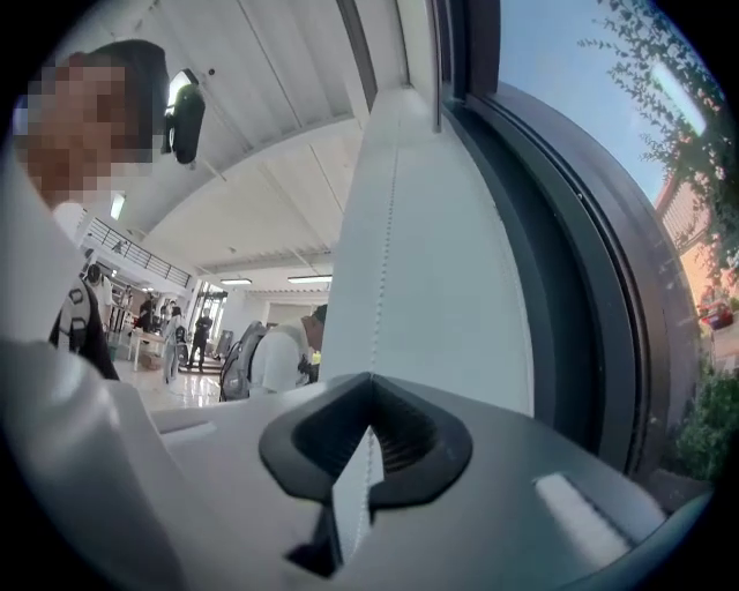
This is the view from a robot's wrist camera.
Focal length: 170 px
### Who's farther from the camera here, the point at (316, 261) or the point at (298, 209)?
1: the point at (298, 209)
2: the point at (316, 261)
2

### Report the point-to-point distance between the point at (331, 242) and the point at (478, 244).
1: 1.63 m
2: 4.87 m
3: 8.42 m
4: 2.81 m
4

### Camera-to-point at (265, 201) range?
1: 0.58 m
2: 1.90 m
3: 0.86 m
4: 1.28 m
2

### Depth reading at the point at (297, 224)?
1: 2.34 m
2: 1.24 m
3: 4.42 m
1

### Depth comparison between the point at (331, 242) and the point at (501, 303): which is farther?
1: the point at (331, 242)
2: the point at (501, 303)
1

### The point at (298, 209) is how far from the point at (316, 261)?
1: 2.47 m
2: 1.16 m
2

### Compute the norm of the vector from the point at (265, 201) to the point at (297, 224).
1: 1.43 m
2: 0.90 m
3: 0.56 m
3

